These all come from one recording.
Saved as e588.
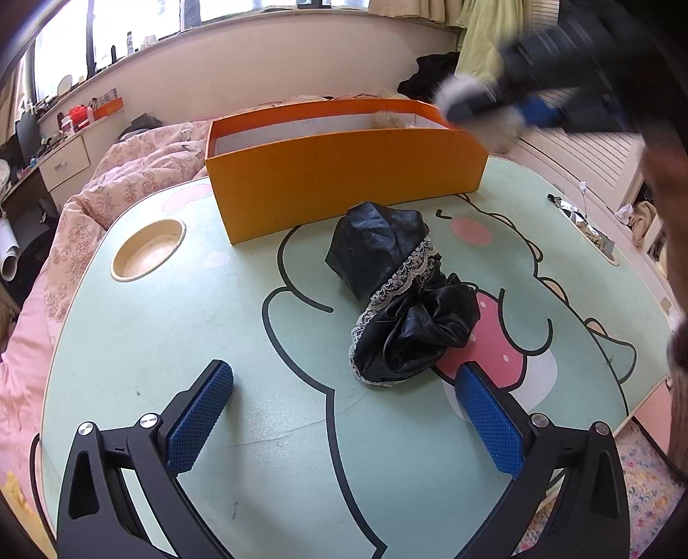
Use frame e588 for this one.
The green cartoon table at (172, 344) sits twelve centimetres from the camera.
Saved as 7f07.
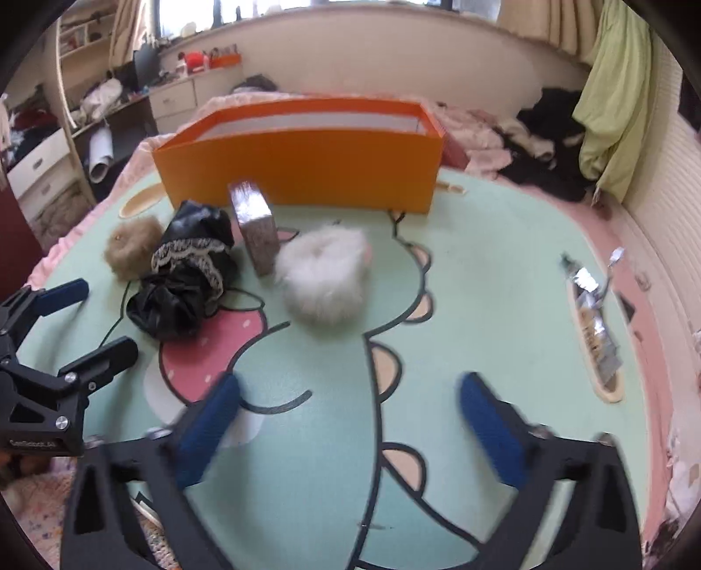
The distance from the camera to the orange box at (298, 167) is eighteen centimetres.
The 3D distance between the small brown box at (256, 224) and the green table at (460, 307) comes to twelve centimetres.
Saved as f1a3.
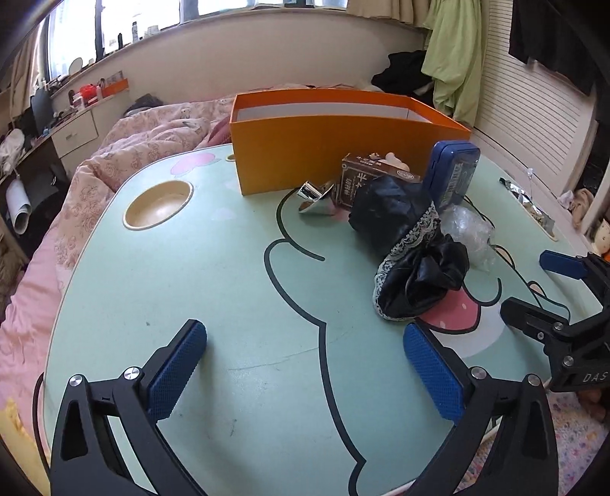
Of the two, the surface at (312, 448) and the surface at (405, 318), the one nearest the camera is the surface at (312, 448).
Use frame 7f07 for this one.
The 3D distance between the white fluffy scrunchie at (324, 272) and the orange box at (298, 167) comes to ten centimetres.
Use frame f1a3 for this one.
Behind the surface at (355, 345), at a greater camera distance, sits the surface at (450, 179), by four centimetres.
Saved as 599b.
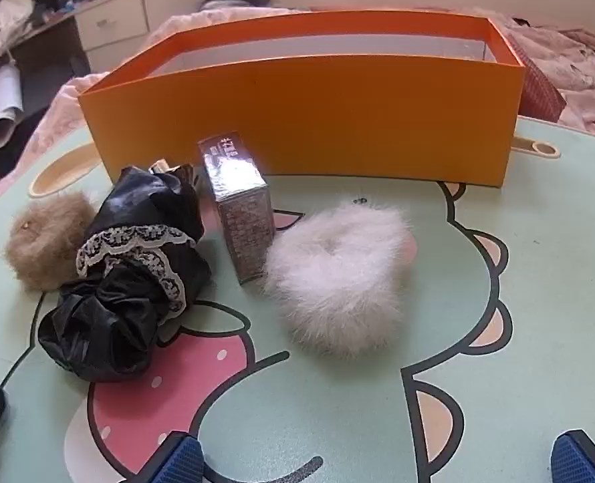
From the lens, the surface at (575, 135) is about twenty-four centimetres away.
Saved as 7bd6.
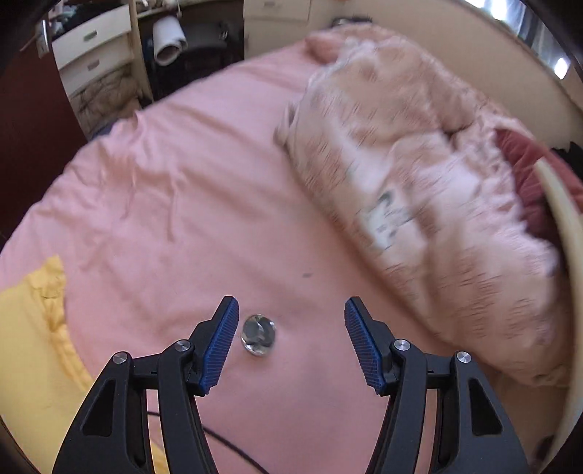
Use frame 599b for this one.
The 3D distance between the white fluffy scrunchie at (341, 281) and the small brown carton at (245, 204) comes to five centimetres.
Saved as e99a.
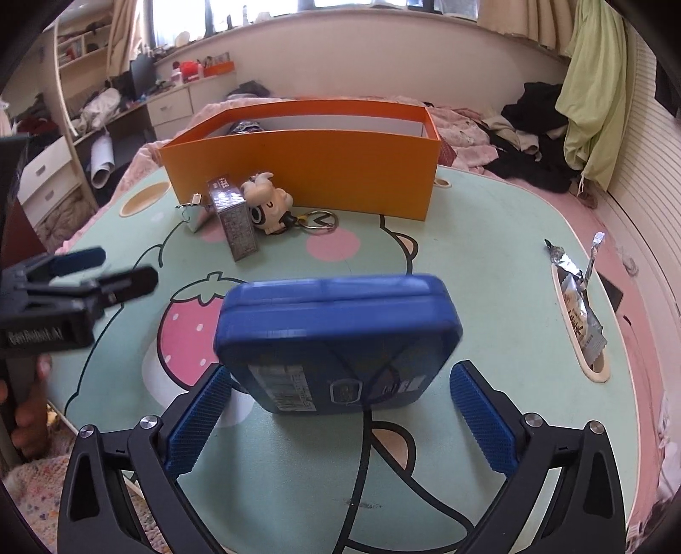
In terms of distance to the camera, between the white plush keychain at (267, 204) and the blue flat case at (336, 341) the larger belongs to the white plush keychain.
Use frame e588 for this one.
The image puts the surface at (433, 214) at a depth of twenty centimetres.
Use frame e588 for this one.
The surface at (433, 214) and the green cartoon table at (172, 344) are twenty-one centimetres apart.
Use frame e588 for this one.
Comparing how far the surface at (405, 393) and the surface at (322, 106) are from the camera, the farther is the surface at (322, 106).
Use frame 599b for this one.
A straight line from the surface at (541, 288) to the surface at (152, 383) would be fifteen centimetres long.
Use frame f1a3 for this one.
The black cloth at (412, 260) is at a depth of eleven centimetres.
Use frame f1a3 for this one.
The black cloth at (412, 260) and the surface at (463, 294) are six centimetres apart.
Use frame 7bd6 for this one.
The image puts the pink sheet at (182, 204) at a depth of twenty-five centimetres.
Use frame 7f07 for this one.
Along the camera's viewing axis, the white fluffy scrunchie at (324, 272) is thirteen centimetres out.
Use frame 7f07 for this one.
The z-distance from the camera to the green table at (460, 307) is fifteen centimetres.
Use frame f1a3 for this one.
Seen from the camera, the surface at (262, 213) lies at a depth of eighteen centimetres.
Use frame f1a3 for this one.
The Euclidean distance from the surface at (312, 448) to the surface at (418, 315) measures nine centimetres.
